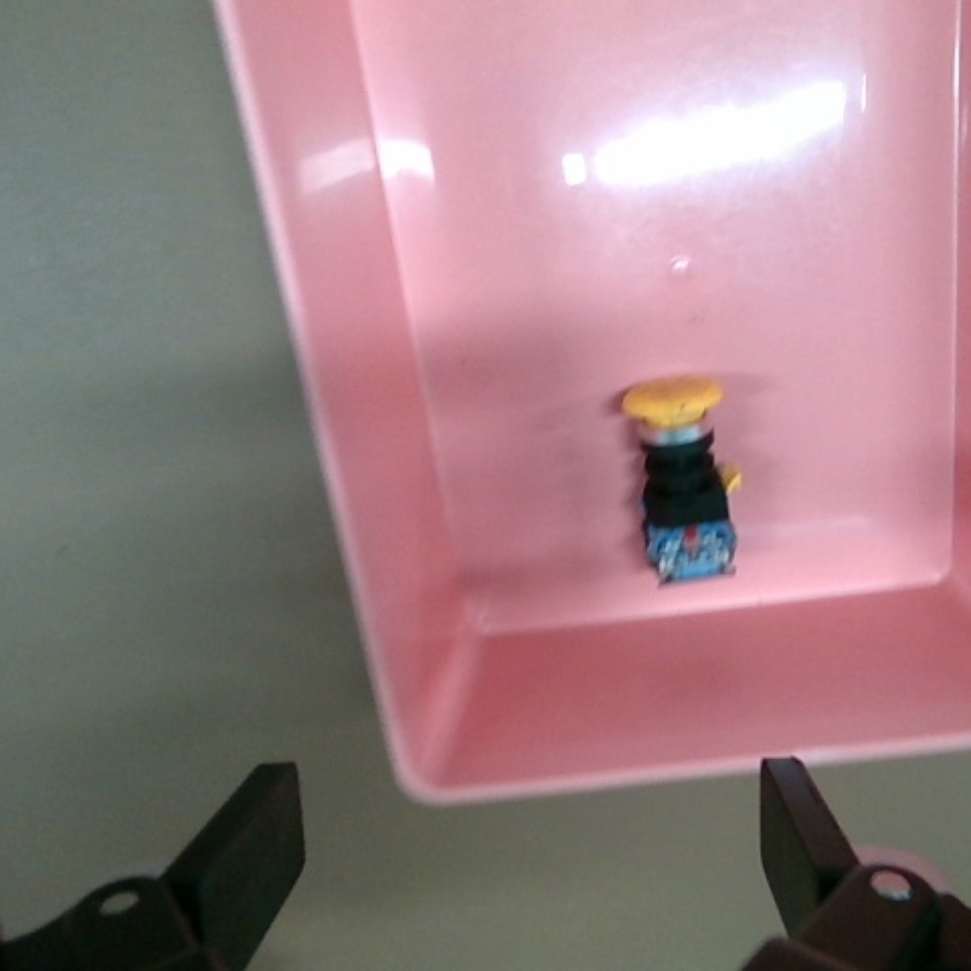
Input: What about the pink tray at (x=872, y=213), within 100 mm of the jaw tips?
Output: no
